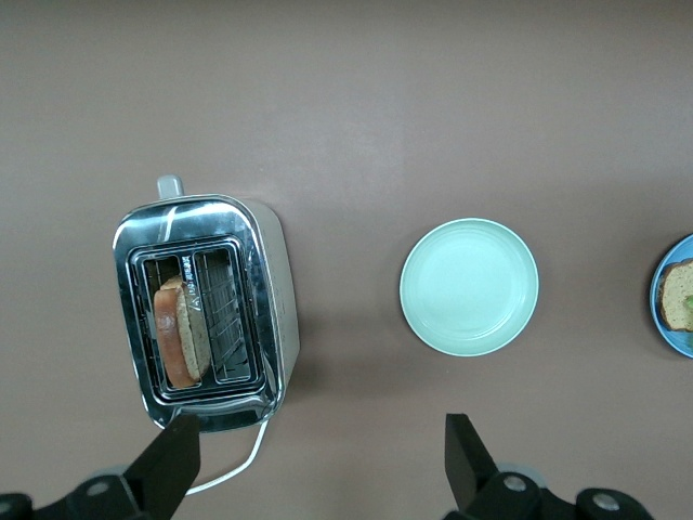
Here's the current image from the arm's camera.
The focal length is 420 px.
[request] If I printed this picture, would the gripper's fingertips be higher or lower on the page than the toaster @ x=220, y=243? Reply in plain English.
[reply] The gripper's fingertips are lower in the picture.
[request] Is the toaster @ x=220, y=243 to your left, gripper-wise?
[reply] yep
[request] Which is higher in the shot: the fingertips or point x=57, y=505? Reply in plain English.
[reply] The fingertips are higher in the shot.
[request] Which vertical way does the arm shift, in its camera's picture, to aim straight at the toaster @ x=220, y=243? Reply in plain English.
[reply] Up, in the camera frame.
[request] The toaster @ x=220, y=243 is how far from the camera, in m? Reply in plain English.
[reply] 0.418 meters, roughly.
